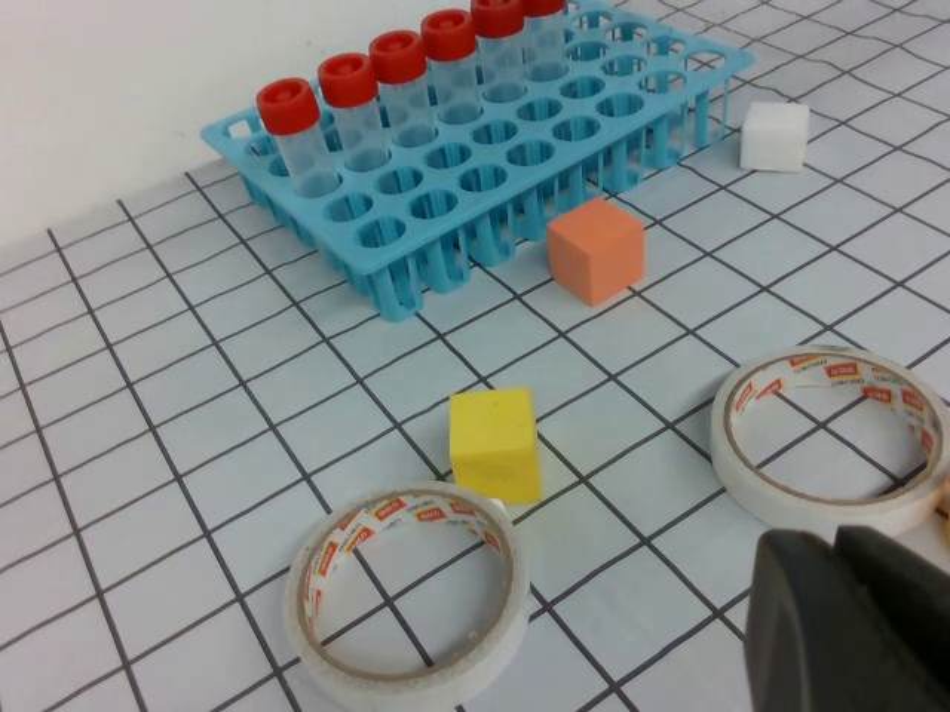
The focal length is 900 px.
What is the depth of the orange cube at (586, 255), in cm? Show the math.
Actual size: about 5.4 cm
Opposite edges: (552, 274), (641, 227)
Apparent size = sqrt((641 - 552)^2 + (274 - 227)^2) = 101 px
Depth = focal length * actual size / apparent size = 900 * 5.4 / 101 = 48.1 cm
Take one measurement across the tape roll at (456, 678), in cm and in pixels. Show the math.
Actual size: about 9.1 cm
Opposite edges: (284, 597), (526, 597)
Apparent size = 526 - 284 = 242 px
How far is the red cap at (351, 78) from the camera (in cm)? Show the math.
Actual size: about 2.9 cm
Opposite edges: (320, 87), (375, 73)
Apparent size = sqrt((375 - 320)^2 + (87 - 73)^2) = 57 px
Depth = focal length * actual size / apparent size = 900 * 2.9 / 57 = 45.8 cm
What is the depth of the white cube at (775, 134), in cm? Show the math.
Actual size: about 3.9 cm
Opposite edges: (773, 169), (777, 103)
Apparent size = sqrt((777 - 773)^2 + (169 - 103)^2) = 66 px
Depth = focal length * actual size / apparent size = 900 * 3.9 / 66 = 53.2 cm
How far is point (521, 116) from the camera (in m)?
0.53
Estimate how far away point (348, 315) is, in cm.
48.6
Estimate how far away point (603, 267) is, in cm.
45.0
